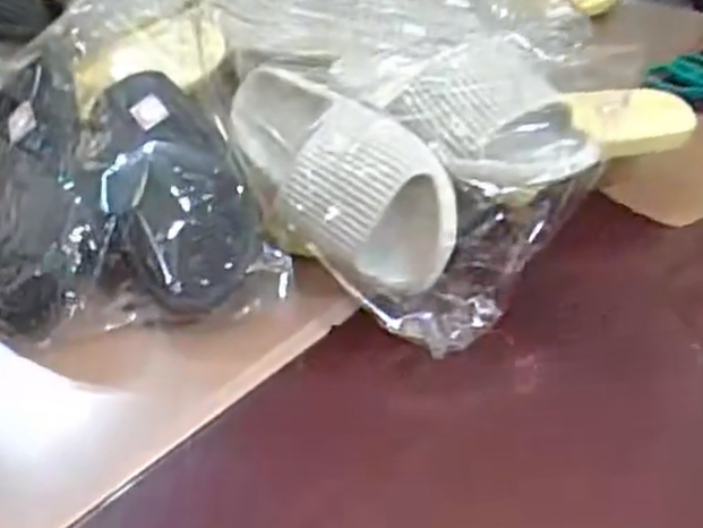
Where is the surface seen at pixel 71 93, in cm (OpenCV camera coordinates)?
(-24.0, -14.6, 69.7)

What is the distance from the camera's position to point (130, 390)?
61.4cm

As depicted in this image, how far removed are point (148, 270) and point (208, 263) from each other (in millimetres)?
44

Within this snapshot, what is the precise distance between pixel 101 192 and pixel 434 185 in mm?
241

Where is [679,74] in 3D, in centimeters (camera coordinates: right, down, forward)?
(34.1, -19.7, 85.9)

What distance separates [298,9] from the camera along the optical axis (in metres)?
0.784

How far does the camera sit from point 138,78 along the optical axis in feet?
2.348

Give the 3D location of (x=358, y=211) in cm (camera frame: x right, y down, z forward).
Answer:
(0.5, -3.7, 57.1)

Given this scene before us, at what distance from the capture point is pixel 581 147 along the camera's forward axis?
576mm

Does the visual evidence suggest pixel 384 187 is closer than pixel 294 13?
Yes

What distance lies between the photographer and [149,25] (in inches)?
28.80

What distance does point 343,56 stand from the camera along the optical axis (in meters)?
0.757

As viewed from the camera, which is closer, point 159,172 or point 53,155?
point 159,172

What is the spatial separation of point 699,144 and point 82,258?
0.543 metres

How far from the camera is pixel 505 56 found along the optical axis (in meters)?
0.610

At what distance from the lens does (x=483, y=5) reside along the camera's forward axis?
83.8cm

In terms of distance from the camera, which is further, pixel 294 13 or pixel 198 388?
pixel 294 13

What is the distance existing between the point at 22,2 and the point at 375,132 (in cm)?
41.7

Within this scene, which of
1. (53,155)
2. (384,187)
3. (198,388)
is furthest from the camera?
(53,155)

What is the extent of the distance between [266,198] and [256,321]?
0.094 metres

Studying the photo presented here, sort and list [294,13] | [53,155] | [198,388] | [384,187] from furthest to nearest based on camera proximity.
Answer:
1. [294,13]
2. [53,155]
3. [198,388]
4. [384,187]

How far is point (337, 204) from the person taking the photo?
0.575 metres

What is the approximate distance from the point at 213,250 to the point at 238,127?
14.1 cm
